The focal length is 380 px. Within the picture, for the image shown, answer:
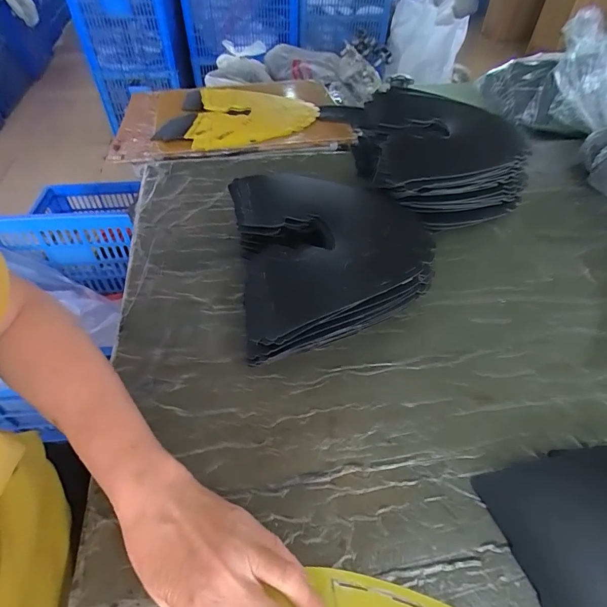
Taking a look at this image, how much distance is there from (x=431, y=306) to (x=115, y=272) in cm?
83.0

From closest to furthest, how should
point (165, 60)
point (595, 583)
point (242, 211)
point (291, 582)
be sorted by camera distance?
1. point (291, 582)
2. point (595, 583)
3. point (242, 211)
4. point (165, 60)

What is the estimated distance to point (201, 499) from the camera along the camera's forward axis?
0.272 metres

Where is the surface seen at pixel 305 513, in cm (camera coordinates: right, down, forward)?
(0.1, 17.4, 31.5)

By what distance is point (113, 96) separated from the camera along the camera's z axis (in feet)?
6.320

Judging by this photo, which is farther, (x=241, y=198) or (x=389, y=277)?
(x=241, y=198)

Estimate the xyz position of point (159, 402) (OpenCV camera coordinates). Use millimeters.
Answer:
(-139, 95, 368)

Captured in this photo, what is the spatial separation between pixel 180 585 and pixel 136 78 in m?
2.277

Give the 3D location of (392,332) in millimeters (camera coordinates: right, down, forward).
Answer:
(103, 34, 443)

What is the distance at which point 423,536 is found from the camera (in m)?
0.309

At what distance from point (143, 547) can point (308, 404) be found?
18.1cm

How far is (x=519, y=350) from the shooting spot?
0.433 metres

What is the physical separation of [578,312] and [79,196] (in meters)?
1.383

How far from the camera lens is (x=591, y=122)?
2.360ft

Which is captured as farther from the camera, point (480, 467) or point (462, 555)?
point (480, 467)

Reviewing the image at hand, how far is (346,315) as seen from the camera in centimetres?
37.0

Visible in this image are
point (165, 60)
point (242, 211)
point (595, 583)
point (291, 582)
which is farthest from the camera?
point (165, 60)

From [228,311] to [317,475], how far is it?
20.8cm

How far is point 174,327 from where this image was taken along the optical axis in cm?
43.1

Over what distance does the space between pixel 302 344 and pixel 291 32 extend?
2.254 m

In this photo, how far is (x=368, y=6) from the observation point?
1907 mm

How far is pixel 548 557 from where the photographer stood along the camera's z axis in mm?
300

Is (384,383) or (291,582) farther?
(384,383)
